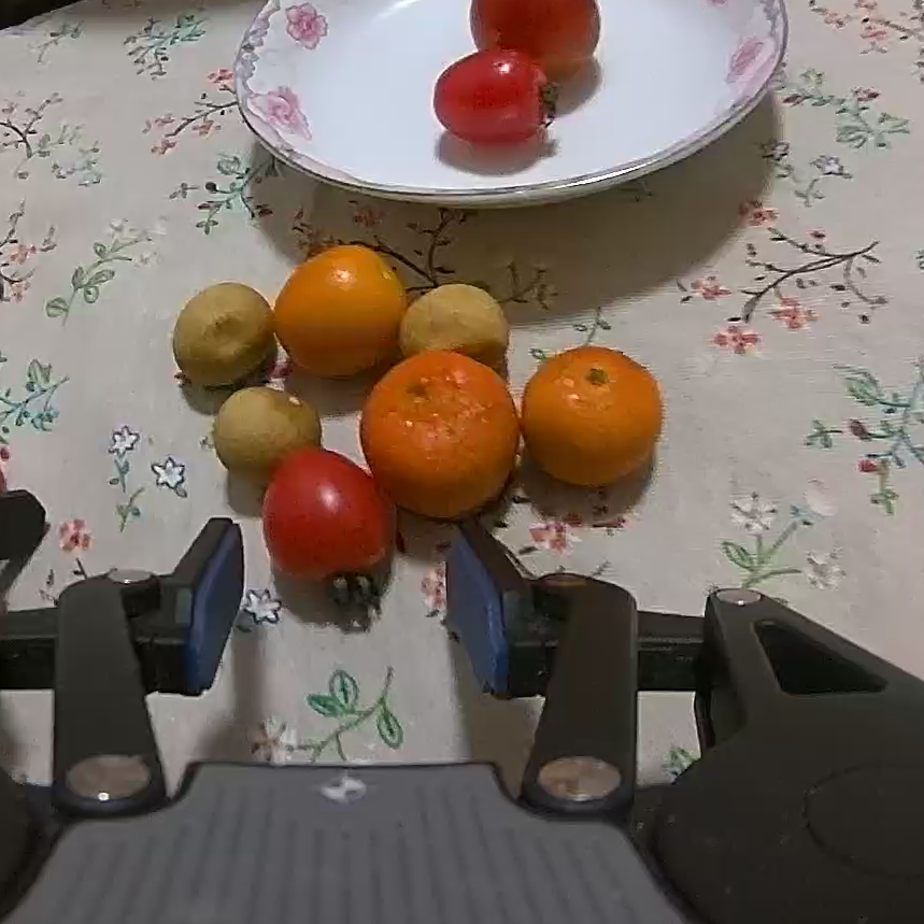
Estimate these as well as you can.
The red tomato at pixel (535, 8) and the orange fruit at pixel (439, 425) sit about 14.1 cm from each other.
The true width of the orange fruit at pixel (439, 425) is 3.5 cm.
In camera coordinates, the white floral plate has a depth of 28.2 cm.
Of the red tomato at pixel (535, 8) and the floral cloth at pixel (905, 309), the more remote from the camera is the red tomato.
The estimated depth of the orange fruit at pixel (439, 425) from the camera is 16.9 cm.
